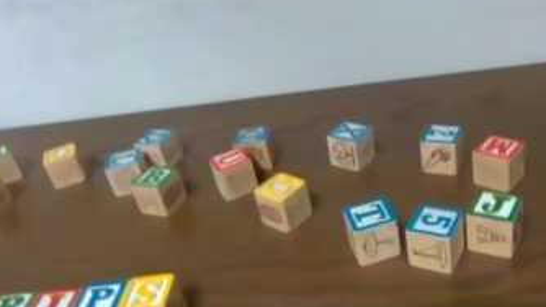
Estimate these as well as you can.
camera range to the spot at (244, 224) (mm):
422
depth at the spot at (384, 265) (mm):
345
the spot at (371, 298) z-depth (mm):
323
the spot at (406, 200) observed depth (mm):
401
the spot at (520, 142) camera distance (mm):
377
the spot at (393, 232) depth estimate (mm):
342
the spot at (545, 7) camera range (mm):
537
